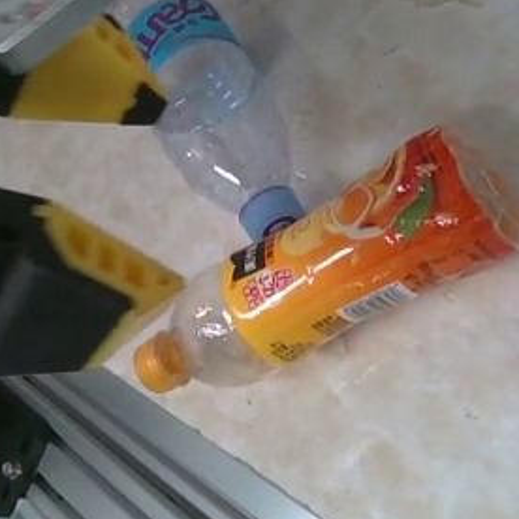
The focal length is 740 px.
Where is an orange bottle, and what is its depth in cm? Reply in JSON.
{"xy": [425, 219], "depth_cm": 29.6}
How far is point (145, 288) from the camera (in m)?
0.220
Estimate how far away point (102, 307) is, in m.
0.206
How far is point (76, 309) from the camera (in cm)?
20.5
